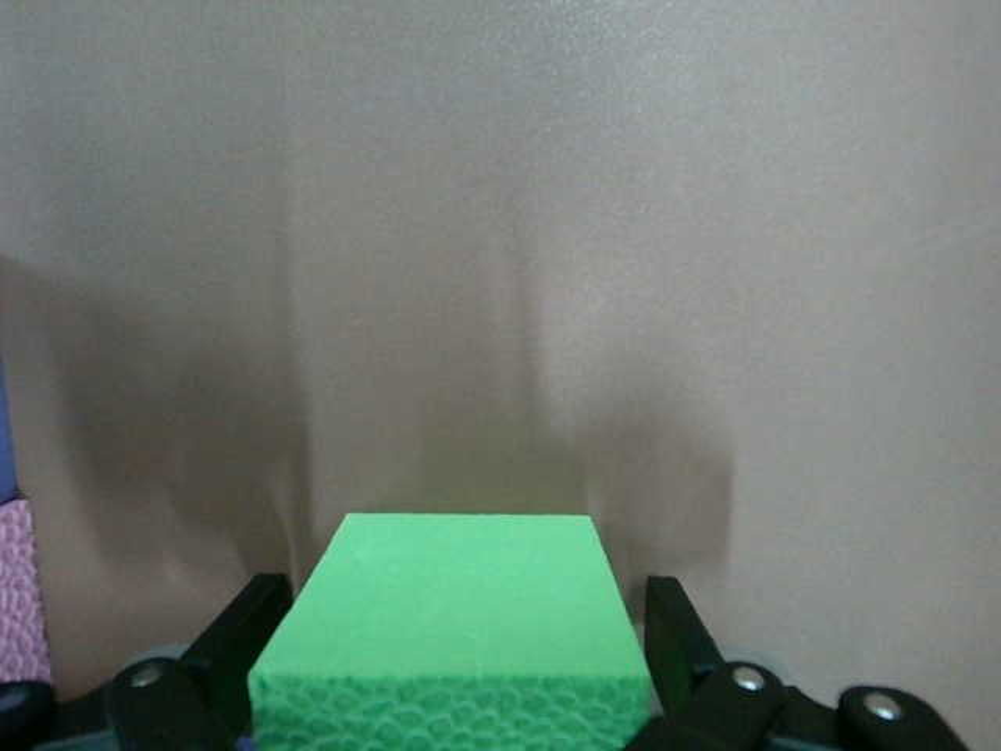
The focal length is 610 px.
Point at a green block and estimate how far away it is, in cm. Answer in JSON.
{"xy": [457, 632], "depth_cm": 10.2}
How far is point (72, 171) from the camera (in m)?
0.134
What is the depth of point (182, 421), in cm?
14.3
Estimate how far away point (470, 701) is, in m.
0.092
